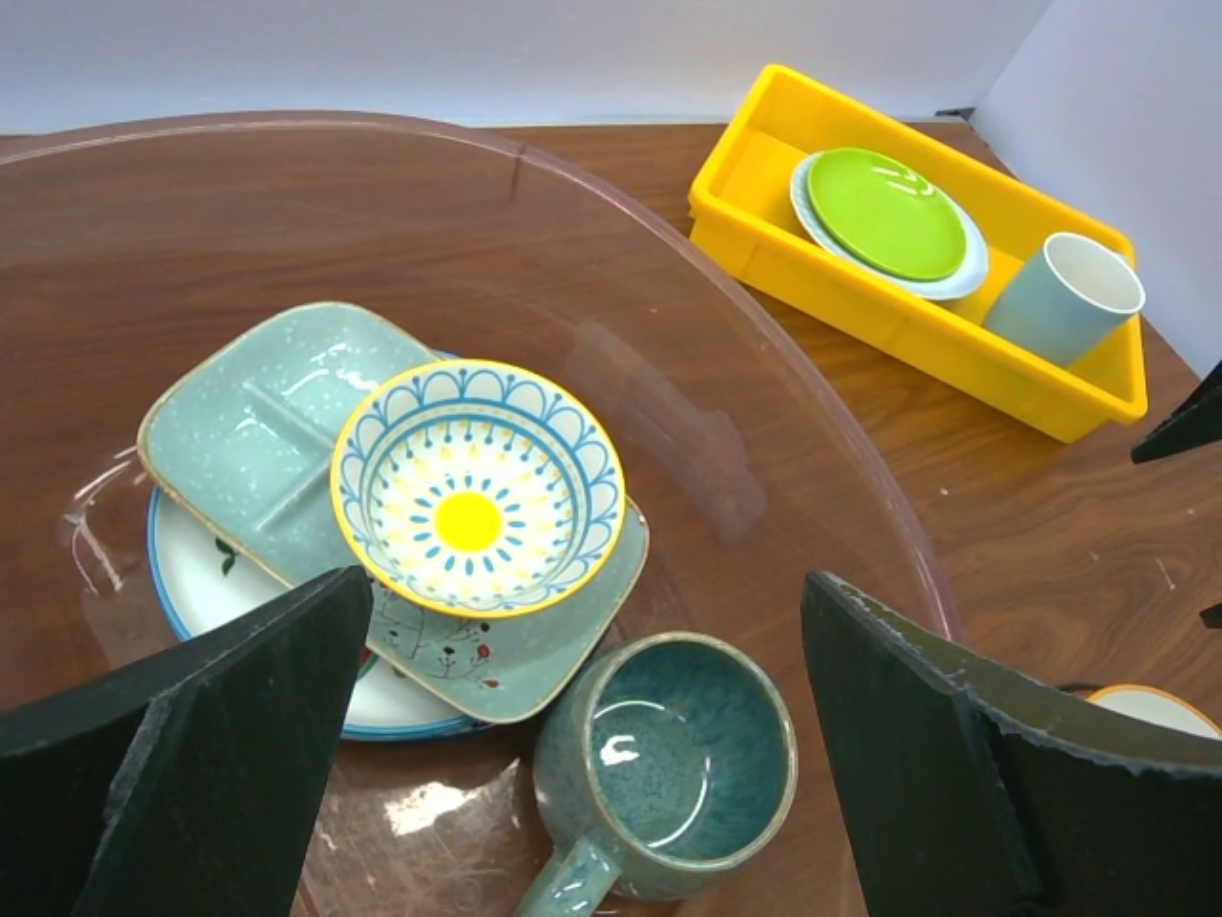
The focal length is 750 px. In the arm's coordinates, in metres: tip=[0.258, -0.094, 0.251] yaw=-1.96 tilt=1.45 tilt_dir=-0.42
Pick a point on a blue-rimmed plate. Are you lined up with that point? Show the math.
Blue-rimmed plate: pixel (210, 583)
Going straight down, the gripper lands at: (477, 806)
Offset right in the picture ≈ -0.121 m
Offset up in the picture ≈ 0.068 m
Picture right, in the arm's axes = (cos(yaw), sin(yaw)) = (cos(-1.96), sin(-1.96)) = (-0.379, -0.925)
Picture up, in the arm's axes = (-sin(yaw), cos(yaw)) = (0.925, -0.379)
Move = offset right × picture right + offset up × picture up = -0.121 × (-0.379, -0.925) + 0.068 × (0.925, -0.379) = (0.109, 0.086) m
Goal = tip + move = (0.258, -0.094) + (0.109, 0.086) = (0.367, -0.008) m
Distance to move = √(0.109² + 0.086²) = 0.139 m
Lined up (within 0.02 m)? 0.139 ≥ 0.02, so no
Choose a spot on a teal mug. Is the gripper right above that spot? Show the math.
Teal mug: pixel (669, 749)
Going straight down, the gripper lands at: (477, 806)
Offset right in the picture ≈ 0.089 m
Offset up in the picture ≈ 0.027 m
Picture right, in the arm's axes = (cos(yaw), sin(yaw)) = (cos(-1.96), sin(-1.96)) = (-0.379, -0.925)
Picture up, in the arm's axes = (-sin(yaw), cos(yaw)) = (0.925, -0.379)
Move = offset right × picture right + offset up × picture up = 0.089 × (-0.379, -0.925) + 0.027 × (0.925, -0.379) = (-0.009, -0.093) m
Goal = tip + move = (0.258, -0.094) + (-0.009, -0.093) = (0.249, -0.187) m
Distance to move = √((-0.009)² + (-0.093)²) = 0.093 m
Lined up (within 0.02 m)? 0.093 ≥ 0.02, so no
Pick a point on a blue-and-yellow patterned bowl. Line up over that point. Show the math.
Blue-and-yellow patterned bowl: pixel (478, 478)
Going straight down, the gripper lands at: (477, 806)
Offset right in the picture ≈ -0.019 m
Offset up in the picture ≈ 0.133 m
Picture right, in the arm's axes = (cos(yaw), sin(yaw)) = (cos(-1.96), sin(-1.96)) = (-0.379, -0.925)
Picture up, in the arm's axes = (-sin(yaw), cos(yaw)) = (0.925, -0.379)
Move = offset right × picture right + offset up × picture up = -0.019 × (-0.379, -0.925) + 0.133 × (0.925, -0.379) = (0.130, -0.033) m
Goal = tip + move = (0.258, -0.094) + (0.130, -0.033) = (0.388, -0.127) m
Distance to move = √(0.130² + (-0.033)²) = 0.134 m
Already lined up (within 0.02 m)? 0.134 ≥ 0.02, so no
